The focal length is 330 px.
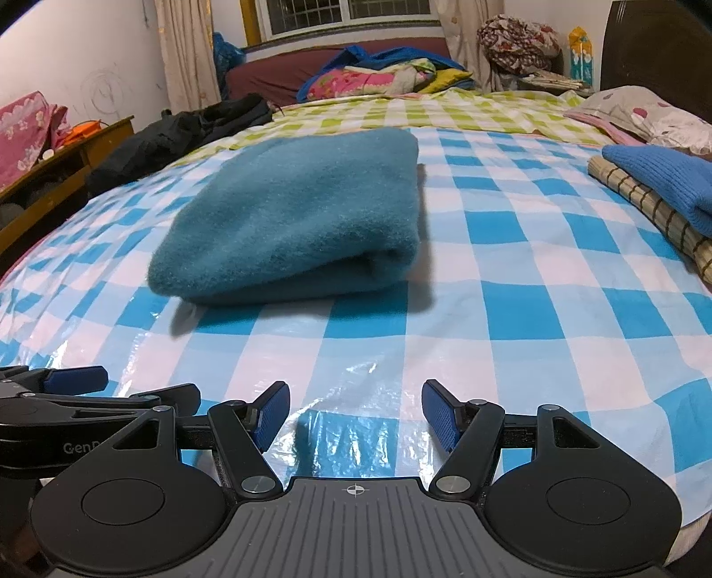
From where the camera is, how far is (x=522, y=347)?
0.19 metres

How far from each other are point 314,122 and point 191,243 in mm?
696

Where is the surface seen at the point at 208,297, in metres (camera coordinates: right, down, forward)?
(-0.119, -0.009, 0.250)

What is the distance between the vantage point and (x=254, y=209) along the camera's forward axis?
0.26 metres

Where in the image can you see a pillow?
[645, 116]

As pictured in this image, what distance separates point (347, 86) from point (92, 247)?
1.65m

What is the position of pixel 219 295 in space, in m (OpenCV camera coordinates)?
(-0.108, -0.010, 0.248)

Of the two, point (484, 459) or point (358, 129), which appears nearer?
point (484, 459)

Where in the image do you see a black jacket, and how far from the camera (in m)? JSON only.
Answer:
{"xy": [178, 134], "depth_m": 0.777}

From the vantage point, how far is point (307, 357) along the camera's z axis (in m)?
0.21

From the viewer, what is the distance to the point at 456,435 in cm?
9.2

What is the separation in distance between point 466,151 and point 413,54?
166.4 centimetres

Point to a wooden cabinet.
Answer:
[67,156]

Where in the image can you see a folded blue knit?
(659, 178)

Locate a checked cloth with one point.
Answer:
(654, 209)

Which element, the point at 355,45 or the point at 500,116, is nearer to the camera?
the point at 500,116

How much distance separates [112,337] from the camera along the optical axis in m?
0.25

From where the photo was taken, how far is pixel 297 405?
183 mm

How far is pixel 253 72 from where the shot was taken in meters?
1.81

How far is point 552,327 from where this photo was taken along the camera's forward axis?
19.9 centimetres

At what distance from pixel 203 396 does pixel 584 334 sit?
261mm

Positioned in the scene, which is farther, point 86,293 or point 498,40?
point 498,40
